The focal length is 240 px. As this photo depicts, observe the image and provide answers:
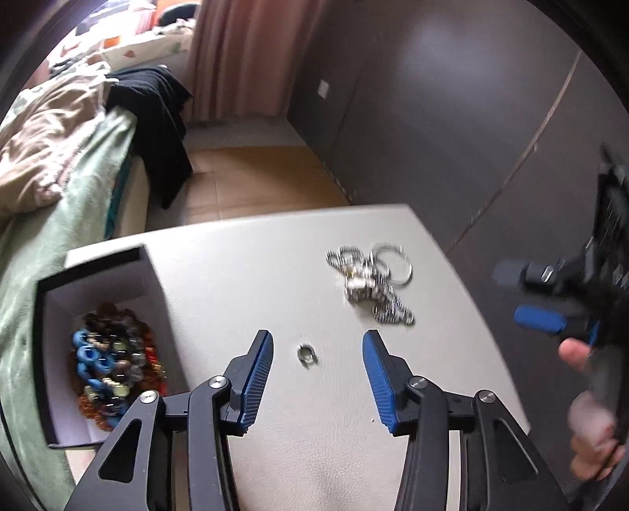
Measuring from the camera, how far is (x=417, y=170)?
2.185 ft

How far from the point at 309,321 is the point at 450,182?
0.610 m

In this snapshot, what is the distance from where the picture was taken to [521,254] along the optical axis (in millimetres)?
424

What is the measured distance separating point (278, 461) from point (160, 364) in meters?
0.100

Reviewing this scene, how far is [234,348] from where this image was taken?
16.5 centimetres

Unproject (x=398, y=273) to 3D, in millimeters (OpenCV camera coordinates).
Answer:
(86, 1, 247)

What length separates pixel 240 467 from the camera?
11.6cm

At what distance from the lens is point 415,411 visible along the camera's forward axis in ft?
0.209

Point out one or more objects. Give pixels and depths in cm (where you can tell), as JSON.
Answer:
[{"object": "small silver ring", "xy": [307, 354]}, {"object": "white table", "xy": [315, 452], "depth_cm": 13.5}, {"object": "bed", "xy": [59, 220]}, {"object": "black box", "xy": [98, 263]}]

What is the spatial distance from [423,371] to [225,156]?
1.199m

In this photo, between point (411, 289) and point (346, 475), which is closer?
point (346, 475)

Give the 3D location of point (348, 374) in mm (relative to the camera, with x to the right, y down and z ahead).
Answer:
(25, 78, 175)

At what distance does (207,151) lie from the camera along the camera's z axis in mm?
1027

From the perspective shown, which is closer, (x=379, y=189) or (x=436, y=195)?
(x=436, y=195)

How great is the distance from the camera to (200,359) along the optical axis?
15.2cm

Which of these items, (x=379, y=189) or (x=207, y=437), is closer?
(x=207, y=437)

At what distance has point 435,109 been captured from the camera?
53.0 cm

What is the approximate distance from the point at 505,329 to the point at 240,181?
3.577 feet
